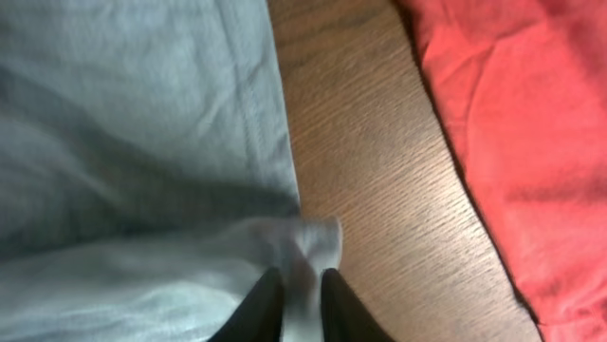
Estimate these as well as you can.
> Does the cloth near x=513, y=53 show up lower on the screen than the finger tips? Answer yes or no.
No.
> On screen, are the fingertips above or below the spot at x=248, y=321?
Above.
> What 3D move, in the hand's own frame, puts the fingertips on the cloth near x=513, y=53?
10.3 cm right, 6.1 cm up, 8.8 cm forward.
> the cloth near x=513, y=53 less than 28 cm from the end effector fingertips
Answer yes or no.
Yes.
